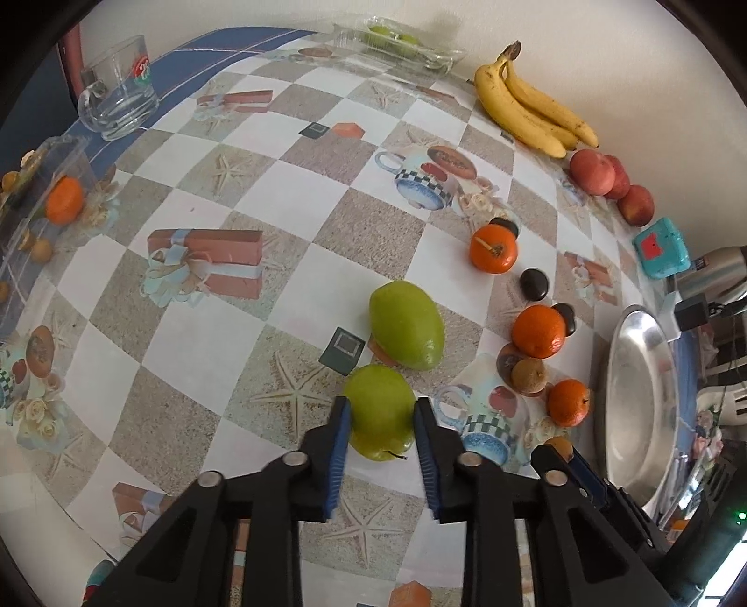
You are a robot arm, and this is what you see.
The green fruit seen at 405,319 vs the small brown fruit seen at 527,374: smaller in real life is the small brown fruit.
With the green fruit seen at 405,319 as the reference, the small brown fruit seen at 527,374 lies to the right in the picture.
